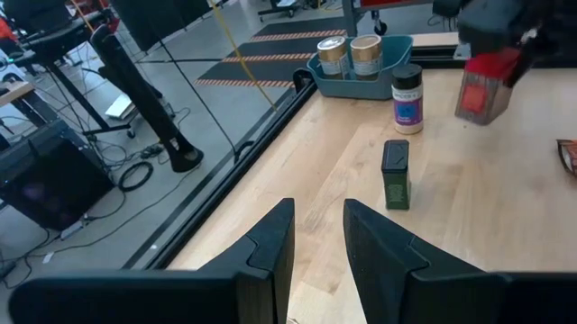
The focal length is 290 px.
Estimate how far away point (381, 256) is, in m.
0.070
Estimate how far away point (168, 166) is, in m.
2.211
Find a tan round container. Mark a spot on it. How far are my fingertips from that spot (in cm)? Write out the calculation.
Where the fingertips would meet: at (317, 215), depth ≈ 11.0 cm
Tan round container: at (365, 44), depth ≈ 55.7 cm
Forward = object depth − fingertip depth = 55.7 − 11.0 = 44.7 cm
Right of the fingertips ≈ 13.3 cm
Down from the fingertips ≈ -25.0 cm
Straight-line distance = √(forward² + right² + down²) = √(44.7² + 13.3² + (-25.0)²) = 52.9 cm
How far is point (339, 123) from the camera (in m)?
0.585
